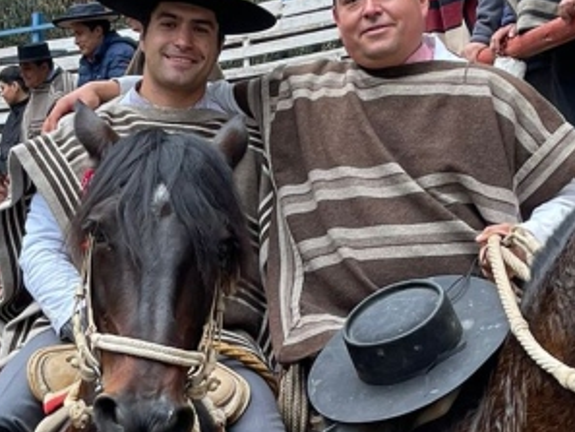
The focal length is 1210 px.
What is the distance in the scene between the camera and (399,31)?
3288 millimetres

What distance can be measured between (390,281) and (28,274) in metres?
0.99

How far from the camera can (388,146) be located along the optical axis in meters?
3.26

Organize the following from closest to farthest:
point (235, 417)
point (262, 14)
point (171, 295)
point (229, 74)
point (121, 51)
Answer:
point (171, 295)
point (235, 417)
point (262, 14)
point (121, 51)
point (229, 74)

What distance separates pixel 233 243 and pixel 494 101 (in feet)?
3.06

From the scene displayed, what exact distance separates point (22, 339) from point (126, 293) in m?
1.22

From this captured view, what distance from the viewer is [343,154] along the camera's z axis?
3267 millimetres

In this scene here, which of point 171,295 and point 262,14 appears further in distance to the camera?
point 262,14

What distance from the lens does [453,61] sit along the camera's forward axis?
335 centimetres

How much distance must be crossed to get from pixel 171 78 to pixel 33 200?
1.73ft

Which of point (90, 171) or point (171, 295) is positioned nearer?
point (171, 295)

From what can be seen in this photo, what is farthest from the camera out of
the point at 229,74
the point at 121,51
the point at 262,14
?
the point at 229,74

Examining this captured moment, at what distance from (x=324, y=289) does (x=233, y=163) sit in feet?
1.42

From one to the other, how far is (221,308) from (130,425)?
0.45m

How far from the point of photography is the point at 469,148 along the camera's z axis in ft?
10.5

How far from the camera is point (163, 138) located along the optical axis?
2718 millimetres

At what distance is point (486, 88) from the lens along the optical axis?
324 centimetres

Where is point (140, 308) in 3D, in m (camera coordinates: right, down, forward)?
(-0.30, 0.19, 2.47)

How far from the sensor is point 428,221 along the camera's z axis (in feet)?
10.5

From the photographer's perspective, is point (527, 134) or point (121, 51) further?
point (121, 51)

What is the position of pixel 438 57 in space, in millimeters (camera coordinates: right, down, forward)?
(424, -445, 3426)

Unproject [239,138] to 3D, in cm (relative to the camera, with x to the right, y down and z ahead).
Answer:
(-12, -20, 307)

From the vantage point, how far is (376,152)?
10.6ft
